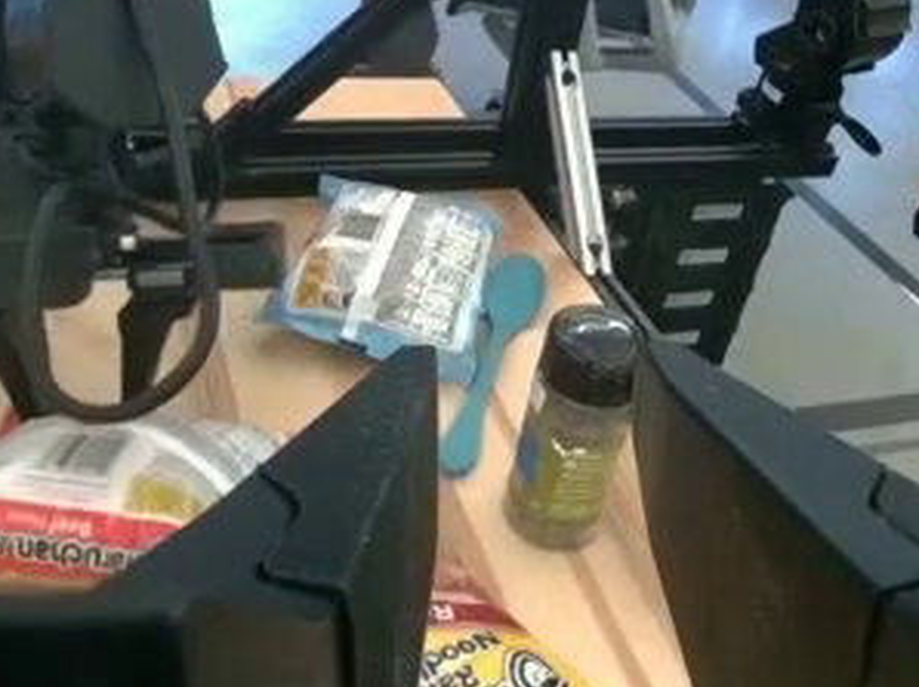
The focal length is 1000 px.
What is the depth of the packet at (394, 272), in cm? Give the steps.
Real size ≈ 9.9 cm
Endpoints: (307, 248), (479, 297)
Size in pixels = √((479 − 307)² + (297 − 248)²) = 179 px
Distance = focal length × real size ÷ size in pixels = 1000 × 9.9 ÷ 179 = 55.3 cm
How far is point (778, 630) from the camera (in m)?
0.071
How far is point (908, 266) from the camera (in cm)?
235.3
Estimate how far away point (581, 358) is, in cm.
39.9
